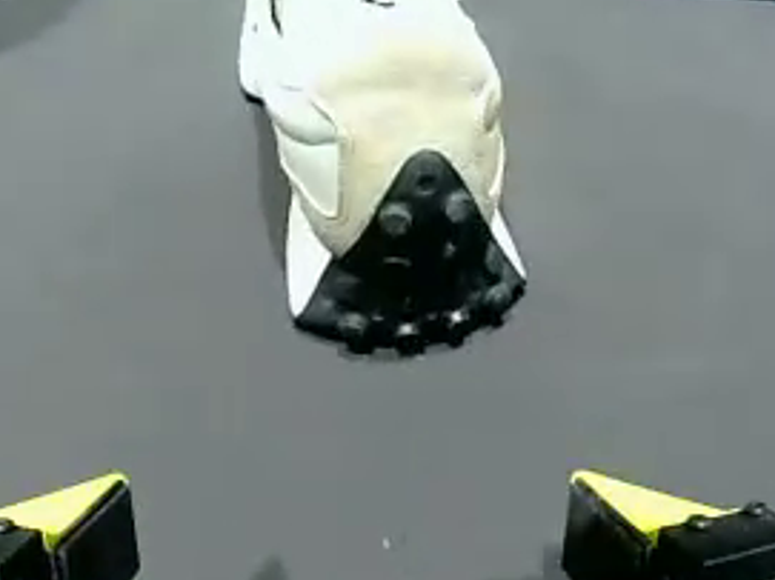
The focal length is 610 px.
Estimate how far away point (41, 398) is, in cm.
22.3
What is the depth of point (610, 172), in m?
0.288
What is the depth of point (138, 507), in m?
0.192
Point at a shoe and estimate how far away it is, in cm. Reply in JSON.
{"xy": [367, 95], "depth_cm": 16.7}
